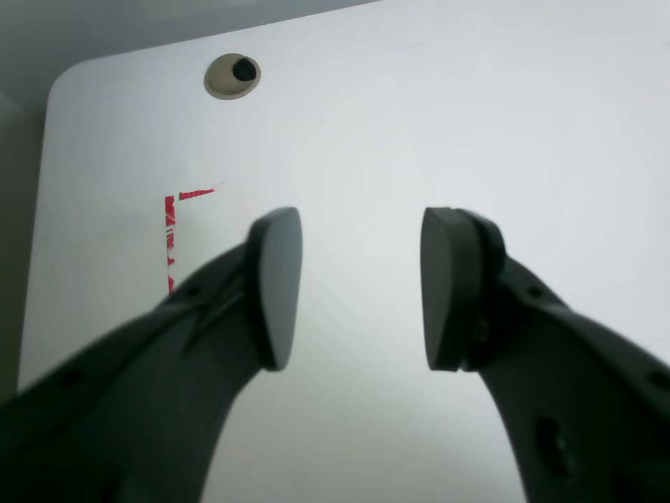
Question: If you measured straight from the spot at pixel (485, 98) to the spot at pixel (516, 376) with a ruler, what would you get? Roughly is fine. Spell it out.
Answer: Thirty-nine centimetres.

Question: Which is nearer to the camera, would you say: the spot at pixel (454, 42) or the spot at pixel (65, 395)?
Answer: The spot at pixel (65, 395).

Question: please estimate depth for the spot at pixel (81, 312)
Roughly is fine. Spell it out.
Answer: Thirty-nine centimetres.

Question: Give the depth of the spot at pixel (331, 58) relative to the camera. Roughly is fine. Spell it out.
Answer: Forty-five centimetres.

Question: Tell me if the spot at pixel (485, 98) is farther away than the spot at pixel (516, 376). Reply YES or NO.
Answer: YES.

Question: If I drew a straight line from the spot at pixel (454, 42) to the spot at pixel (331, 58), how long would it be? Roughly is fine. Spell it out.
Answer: Fourteen centimetres.

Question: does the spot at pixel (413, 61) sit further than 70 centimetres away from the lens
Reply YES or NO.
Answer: NO.

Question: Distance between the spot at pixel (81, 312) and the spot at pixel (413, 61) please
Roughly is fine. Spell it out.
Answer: Forty-three centimetres.

